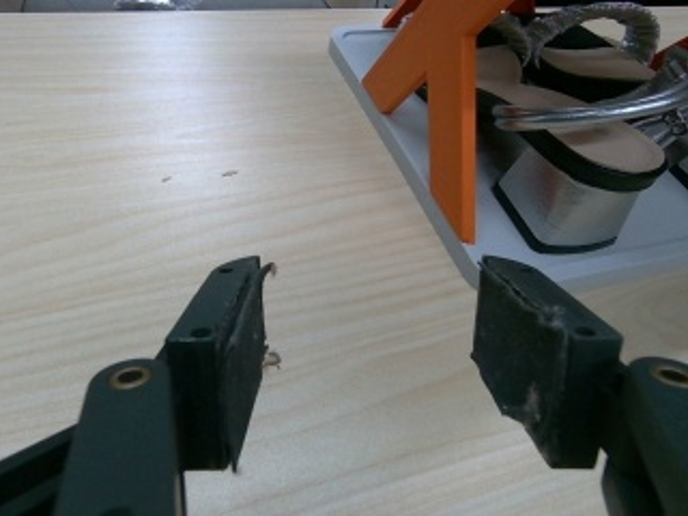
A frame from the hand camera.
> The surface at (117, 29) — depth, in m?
Approximately 0.336 m.
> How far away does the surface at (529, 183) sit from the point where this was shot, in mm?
Approximately 229 mm.
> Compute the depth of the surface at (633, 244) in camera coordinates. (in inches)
Approximately 9.6 in.
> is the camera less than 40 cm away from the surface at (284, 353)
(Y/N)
Y.
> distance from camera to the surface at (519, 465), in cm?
Approximately 17.2 cm.
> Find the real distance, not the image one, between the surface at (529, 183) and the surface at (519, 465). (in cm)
Approximately 12.8 cm.
